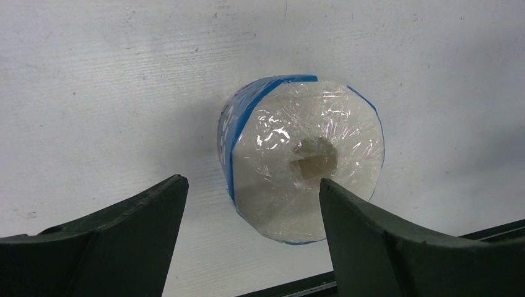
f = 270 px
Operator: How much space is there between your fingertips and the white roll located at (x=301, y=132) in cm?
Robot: 4.2 cm
